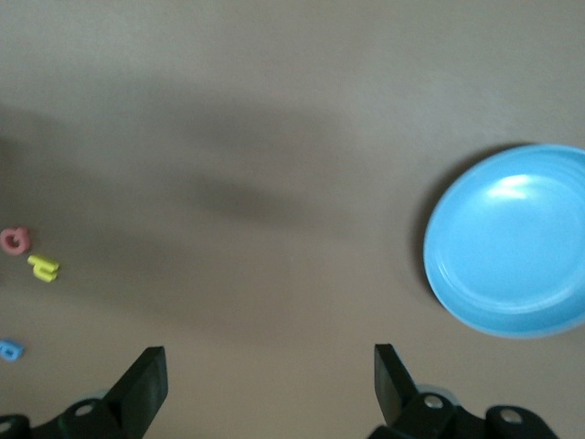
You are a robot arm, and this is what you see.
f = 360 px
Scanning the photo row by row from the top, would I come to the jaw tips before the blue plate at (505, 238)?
no
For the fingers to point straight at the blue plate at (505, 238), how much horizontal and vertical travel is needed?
22.9 centimeters to the right, 1.9 centimeters up
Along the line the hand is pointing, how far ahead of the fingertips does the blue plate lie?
19.9 centimeters
